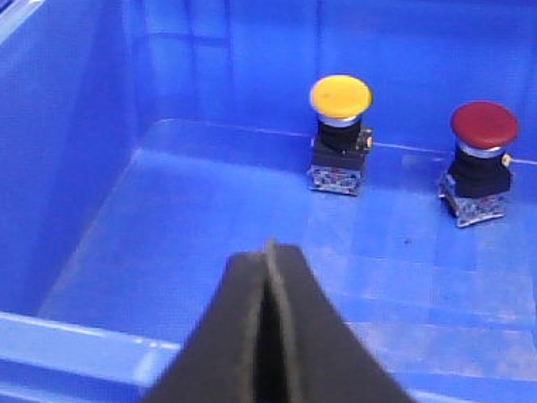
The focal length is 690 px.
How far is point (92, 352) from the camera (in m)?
0.190
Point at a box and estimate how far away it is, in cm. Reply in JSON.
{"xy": [7, 283], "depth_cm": 35.7}
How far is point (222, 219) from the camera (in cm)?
44.7
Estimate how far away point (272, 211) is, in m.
0.451
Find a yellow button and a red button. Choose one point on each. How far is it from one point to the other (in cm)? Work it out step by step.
Yellow button: pixel (339, 98), depth ≈ 42.0 cm
Red button: pixel (481, 123), depth ≈ 39.9 cm
Offset across the image ≈ 8.0 cm
Depth offset = 42.0 - 39.9 = 2.1 cm
Distance = √(offset across the image² + depth offset²) = √(8.0² + 2.1²) = 8.3 cm
